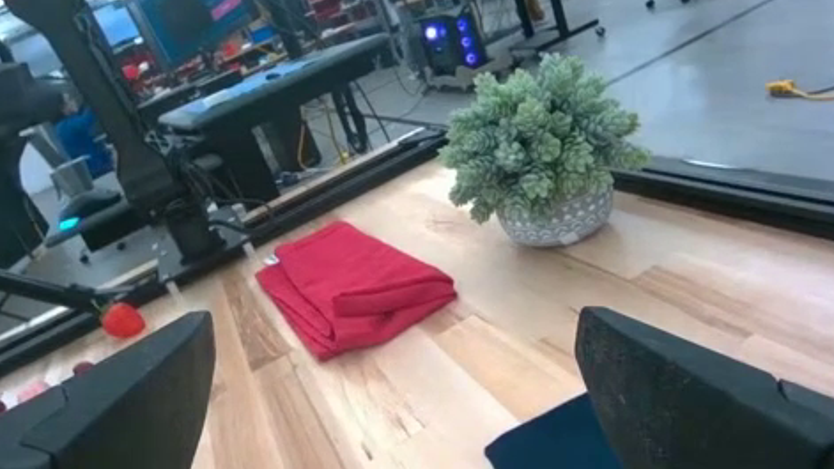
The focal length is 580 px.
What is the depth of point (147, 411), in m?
0.08
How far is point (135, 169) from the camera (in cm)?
67.4
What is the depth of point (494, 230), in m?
0.54
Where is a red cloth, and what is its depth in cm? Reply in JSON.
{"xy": [330, 271], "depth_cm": 58.4}
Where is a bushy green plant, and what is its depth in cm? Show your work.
Location: (539, 146)
Edges: (448, 165), (629, 111)
Size in pixels = sqrt((629 - 448)**2 + (165 - 111)**2) = 189 px
True size ~ 13.5 cm
Depth = focal length * true size / size in pixels = 580 * 13.5 / 189 = 41.4 cm
